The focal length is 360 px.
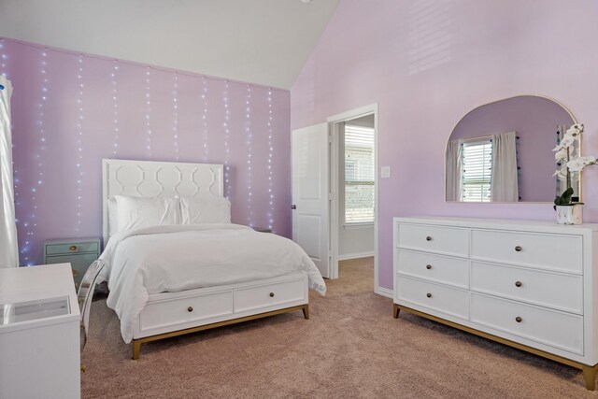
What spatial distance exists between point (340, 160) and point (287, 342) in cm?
370

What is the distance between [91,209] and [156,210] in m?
0.86

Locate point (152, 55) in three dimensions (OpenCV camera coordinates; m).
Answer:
(-1.71, -1.69, 4.27)

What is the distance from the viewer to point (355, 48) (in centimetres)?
419

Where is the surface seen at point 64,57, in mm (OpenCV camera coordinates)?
(-2511, -1524, 3908)

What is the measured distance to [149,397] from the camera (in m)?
1.91

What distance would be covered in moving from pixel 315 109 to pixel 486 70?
2.35 m

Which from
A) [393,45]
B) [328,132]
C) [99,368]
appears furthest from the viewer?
[328,132]

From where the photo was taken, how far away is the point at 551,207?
2523 millimetres

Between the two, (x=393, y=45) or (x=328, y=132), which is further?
(x=328, y=132)

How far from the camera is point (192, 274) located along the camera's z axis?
2.57 m

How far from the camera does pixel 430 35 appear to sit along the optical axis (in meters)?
3.35

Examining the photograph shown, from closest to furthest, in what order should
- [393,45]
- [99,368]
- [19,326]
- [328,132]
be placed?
[19,326]
[99,368]
[393,45]
[328,132]

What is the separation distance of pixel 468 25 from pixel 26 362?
3.51 m

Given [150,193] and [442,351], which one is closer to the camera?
[442,351]

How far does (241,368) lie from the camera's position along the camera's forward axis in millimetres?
2230

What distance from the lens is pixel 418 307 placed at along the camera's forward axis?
2.94 meters

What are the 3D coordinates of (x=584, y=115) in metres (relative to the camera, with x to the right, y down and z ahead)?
(1.85, -0.54, 2.36)

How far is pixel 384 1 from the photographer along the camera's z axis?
12.5 feet

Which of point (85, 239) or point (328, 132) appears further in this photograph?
point (328, 132)

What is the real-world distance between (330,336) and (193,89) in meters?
3.50

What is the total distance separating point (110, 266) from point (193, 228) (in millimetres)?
779

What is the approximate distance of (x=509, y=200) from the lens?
276 cm
